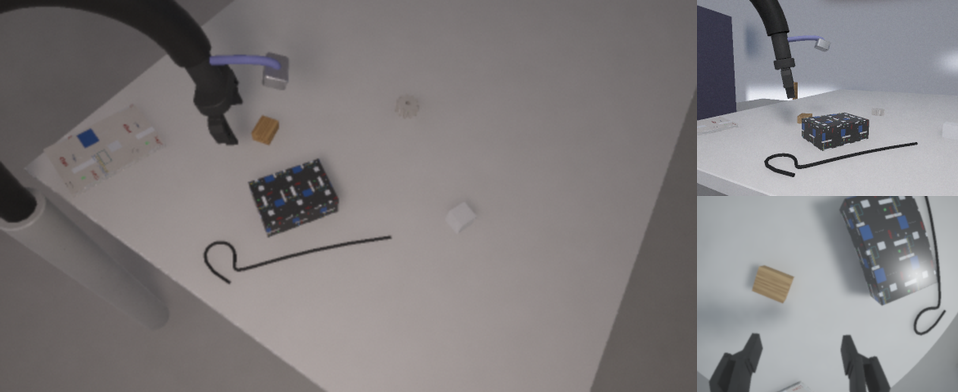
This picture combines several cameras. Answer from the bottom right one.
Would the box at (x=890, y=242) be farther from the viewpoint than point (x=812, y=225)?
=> No
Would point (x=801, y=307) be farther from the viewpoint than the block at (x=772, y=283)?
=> Yes
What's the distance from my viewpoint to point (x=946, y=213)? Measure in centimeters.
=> ~21.7cm
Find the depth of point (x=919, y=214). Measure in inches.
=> ~6.7in
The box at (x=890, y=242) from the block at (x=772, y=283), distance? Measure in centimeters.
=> ~16.6cm
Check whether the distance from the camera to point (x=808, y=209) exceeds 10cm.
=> Yes
